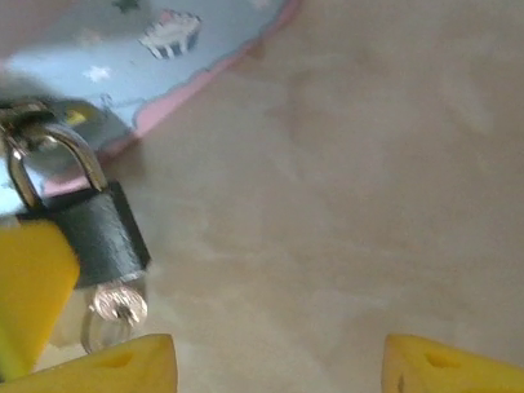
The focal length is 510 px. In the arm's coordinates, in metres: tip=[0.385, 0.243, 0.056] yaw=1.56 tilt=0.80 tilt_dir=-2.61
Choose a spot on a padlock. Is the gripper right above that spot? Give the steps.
Padlock: pixel (93, 215)
Spot straight below the gripper: (358, 335)
Gap right in the image ≈ -0.066 m
Gap up in the image ≈ 0.032 m
Image right, in the arm's axes = (cos(yaw), sin(yaw)) = (cos(1.56), sin(1.56)) = (0.011, 1.000)
Image up, in the arm's axes = (-sin(yaw), cos(yaw)) = (-1.000, 0.011)
Move = gap right × image right + gap up × image up = -0.066 × (0.011, 1.000) + 0.032 × (-1.000, 0.011) = (-0.033, -0.066) m
Goal = tip + move = (0.385, 0.243) + (-0.033, -0.066) = (0.352, 0.177) m
Length of the move = √((-0.033)² + (-0.066)²) = 0.074 m
Lined up (within 0.02 m)? 0.074 ≥ 0.02, so no
